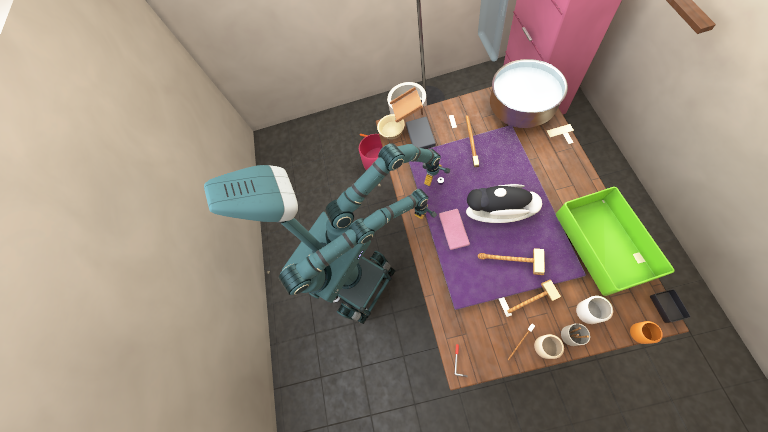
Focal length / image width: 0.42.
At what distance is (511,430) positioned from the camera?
6.832ft

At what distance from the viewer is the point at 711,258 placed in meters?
2.131

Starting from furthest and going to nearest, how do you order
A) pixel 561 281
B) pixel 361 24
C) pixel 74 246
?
1. pixel 361 24
2. pixel 561 281
3. pixel 74 246

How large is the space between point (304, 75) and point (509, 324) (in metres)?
2.520

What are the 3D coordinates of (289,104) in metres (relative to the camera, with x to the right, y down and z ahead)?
(-0.885, -1.044, 3.177)

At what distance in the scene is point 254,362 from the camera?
7.377 ft

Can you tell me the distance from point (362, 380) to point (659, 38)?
2878 millimetres

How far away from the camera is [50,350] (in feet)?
3.579

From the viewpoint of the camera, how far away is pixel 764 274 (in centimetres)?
183.2

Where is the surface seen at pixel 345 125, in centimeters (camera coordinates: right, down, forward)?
(-36.5, -85.9, 322.0)

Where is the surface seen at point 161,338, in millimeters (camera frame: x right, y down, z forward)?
(-1013, 557, 1544)

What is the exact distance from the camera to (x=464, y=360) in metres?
1.609

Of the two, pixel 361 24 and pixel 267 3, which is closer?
pixel 267 3

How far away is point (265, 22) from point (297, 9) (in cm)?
25.2

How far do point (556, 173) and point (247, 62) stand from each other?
2.411 meters

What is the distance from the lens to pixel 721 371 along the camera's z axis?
2.032 meters

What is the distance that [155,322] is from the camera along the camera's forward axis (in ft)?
5.037

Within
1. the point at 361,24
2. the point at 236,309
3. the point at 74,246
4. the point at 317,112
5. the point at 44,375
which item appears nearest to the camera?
the point at 44,375

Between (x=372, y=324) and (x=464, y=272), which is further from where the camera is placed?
(x=372, y=324)

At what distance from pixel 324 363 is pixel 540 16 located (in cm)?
276.5

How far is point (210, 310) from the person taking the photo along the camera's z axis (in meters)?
1.945

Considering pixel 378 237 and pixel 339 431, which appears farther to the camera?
pixel 378 237

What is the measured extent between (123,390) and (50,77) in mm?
1267
